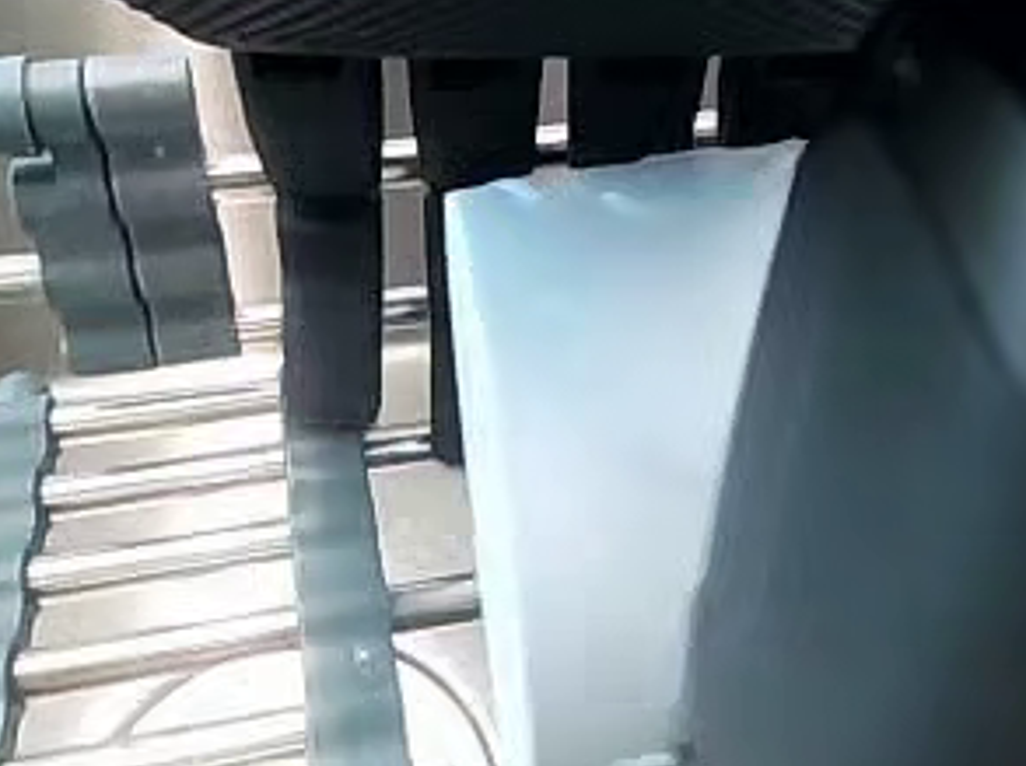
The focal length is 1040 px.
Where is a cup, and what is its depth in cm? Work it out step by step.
Location: (614, 470)
Edges: (619, 168), (661, 754)
Span in pixels = √((661 - 619)² + (754 - 168)²) = 588 px
True span ≈ 5.1 cm
Depth = focal length · true span / span in pixels = 1040 · 5.1 / 588 = 9.0 cm
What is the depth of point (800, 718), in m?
0.06
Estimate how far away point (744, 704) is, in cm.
6.8
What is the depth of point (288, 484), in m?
0.13
